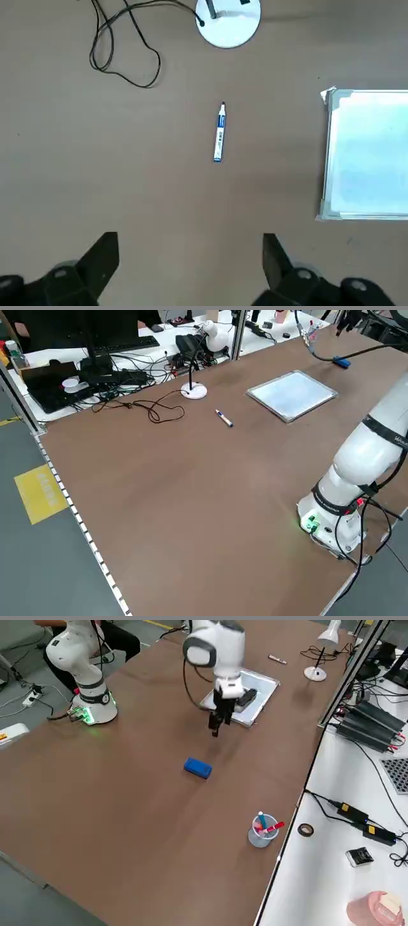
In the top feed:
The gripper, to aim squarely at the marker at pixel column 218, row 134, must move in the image up.
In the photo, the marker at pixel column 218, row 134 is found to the right of the gripper.
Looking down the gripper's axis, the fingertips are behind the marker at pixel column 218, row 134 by 42 centimetres.
